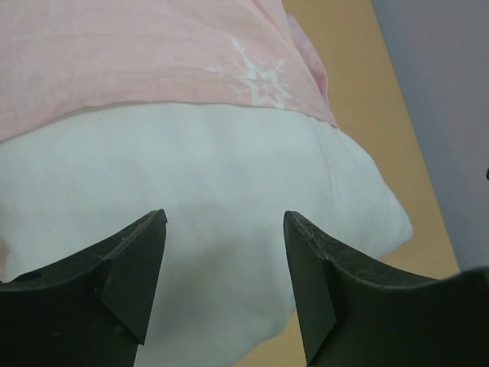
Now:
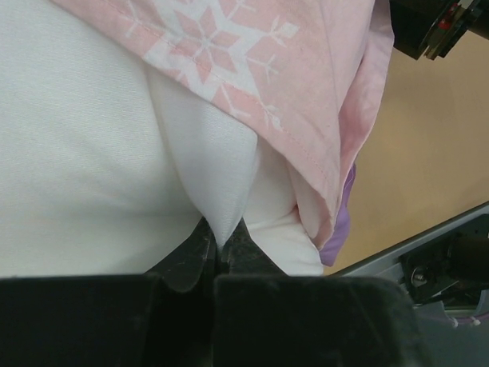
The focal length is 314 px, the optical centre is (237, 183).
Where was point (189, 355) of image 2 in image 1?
on the gripper
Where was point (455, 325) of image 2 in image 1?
out of view
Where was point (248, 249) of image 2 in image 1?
on the gripper
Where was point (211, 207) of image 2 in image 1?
moved
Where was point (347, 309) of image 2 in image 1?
on the gripper
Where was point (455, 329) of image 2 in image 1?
out of view
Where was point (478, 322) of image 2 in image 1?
out of view
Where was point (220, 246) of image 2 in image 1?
on the gripper
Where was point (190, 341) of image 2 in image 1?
on the gripper
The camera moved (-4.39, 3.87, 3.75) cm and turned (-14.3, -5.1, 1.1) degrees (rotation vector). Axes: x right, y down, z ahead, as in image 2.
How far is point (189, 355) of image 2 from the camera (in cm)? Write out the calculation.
Same point in image 1: it moves with the camera, so can't triangulate
Depth by eye: about 6.3 cm
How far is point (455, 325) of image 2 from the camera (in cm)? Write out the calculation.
Same point in image 1: out of view, so can't triangulate
Depth by eye: about 45.3 cm
